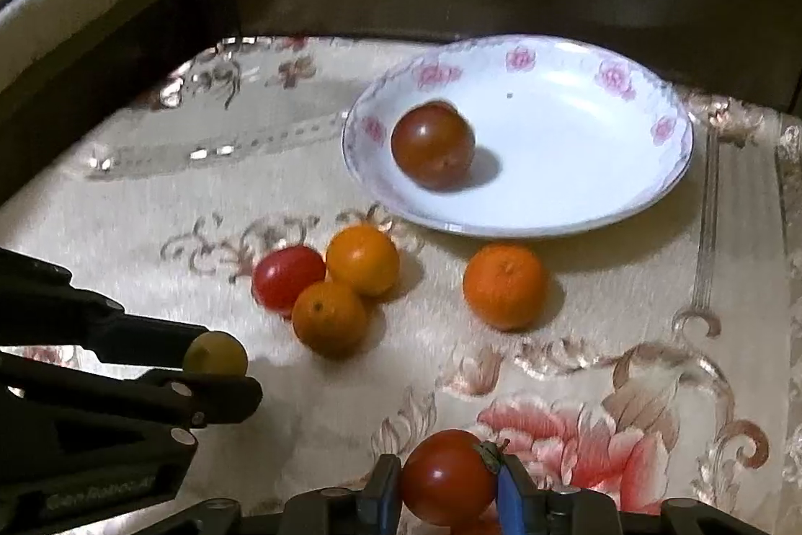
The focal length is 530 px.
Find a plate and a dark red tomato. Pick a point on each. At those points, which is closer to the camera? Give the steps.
Plate: pixel (602, 191), depth ~ 25.4 cm
Dark red tomato: pixel (449, 478), depth ~ 13.1 cm
Compare the depths: 13.1 < 25.4
Closer: dark red tomato
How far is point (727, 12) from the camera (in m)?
0.247
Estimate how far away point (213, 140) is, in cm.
32.5
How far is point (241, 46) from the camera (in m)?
0.390
